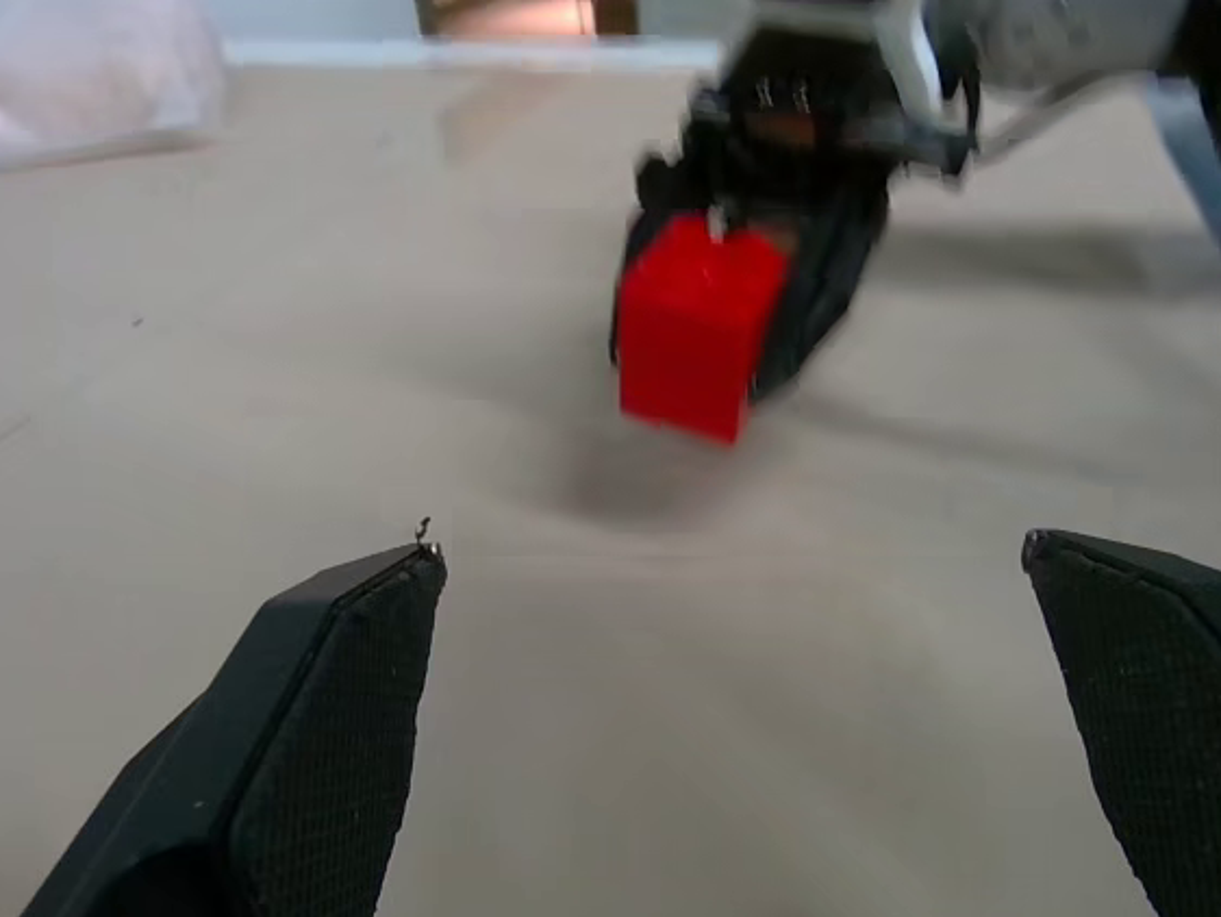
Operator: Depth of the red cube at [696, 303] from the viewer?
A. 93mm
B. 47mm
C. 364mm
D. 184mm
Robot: D
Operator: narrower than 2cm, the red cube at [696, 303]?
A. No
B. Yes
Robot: A
